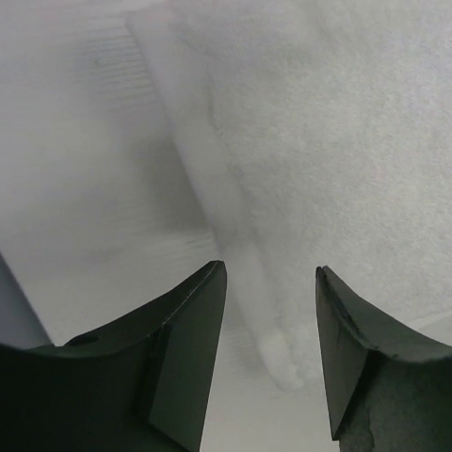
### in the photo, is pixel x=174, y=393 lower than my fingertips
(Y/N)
Y.

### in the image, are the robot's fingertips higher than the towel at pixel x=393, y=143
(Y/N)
N.

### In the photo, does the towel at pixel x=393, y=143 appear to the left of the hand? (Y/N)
N

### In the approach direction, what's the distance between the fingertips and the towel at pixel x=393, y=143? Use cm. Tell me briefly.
The towel at pixel x=393, y=143: 7.3 cm.

